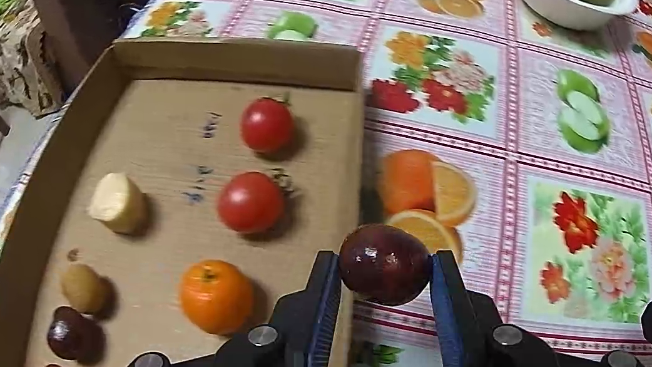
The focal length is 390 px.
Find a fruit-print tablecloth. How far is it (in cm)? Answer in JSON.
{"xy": [591, 103], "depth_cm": 28.4}
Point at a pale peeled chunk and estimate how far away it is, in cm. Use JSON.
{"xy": [117, 203], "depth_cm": 17.5}
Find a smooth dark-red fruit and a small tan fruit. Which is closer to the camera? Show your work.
Smooth dark-red fruit: at (385, 264), depth: about 10.8 cm
Small tan fruit: at (84, 288), depth: about 15.2 cm
Comparison: 10.8 < 15.2
Closer to the camera: smooth dark-red fruit
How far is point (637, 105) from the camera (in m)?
0.289
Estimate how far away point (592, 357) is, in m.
0.175
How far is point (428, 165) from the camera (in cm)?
24.4
